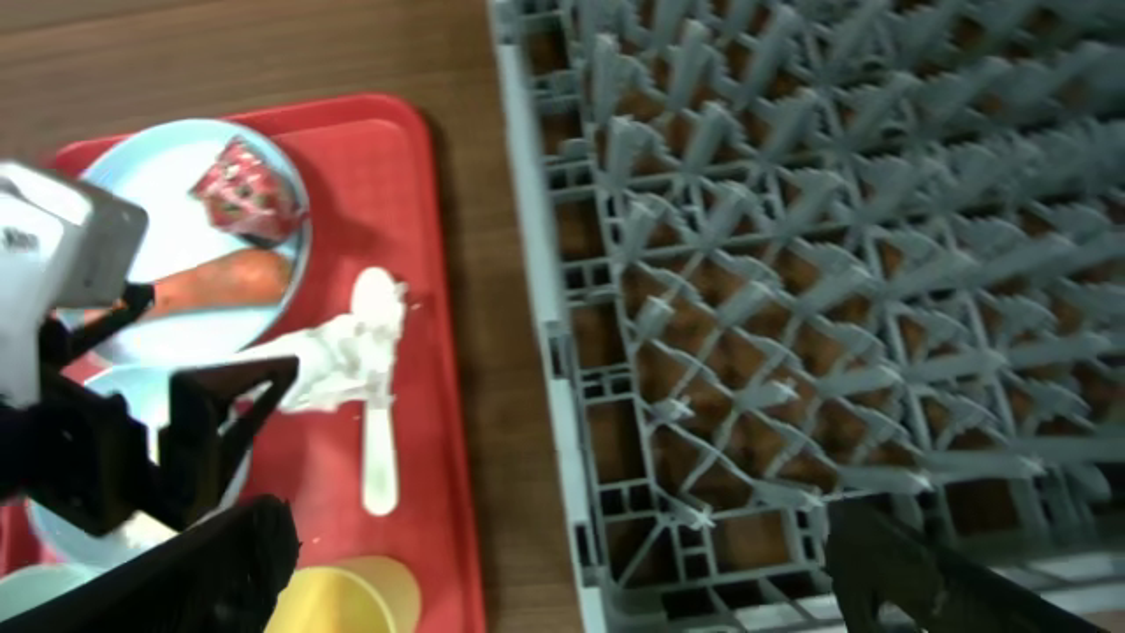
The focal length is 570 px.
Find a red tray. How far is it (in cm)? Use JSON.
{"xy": [354, 139], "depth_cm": 41.8}
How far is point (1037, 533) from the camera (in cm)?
32.9
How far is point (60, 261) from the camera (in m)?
0.180
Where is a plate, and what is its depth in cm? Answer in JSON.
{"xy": [150, 169], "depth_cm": 41.0}
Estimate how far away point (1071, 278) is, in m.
0.361
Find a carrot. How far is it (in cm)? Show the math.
Location: (239, 280)
Opposite edges: (212, 261), (218, 309)
Span in pixels = sqrt((218 - 212)**2 + (309 - 261)**2) = 48 px
True span ~ 3.0 cm
Distance from the camera = focal length * true span / span in pixels = 570 * 3.0 / 48 = 35.6 cm
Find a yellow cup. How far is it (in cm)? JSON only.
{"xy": [341, 596], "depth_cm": 34.7}
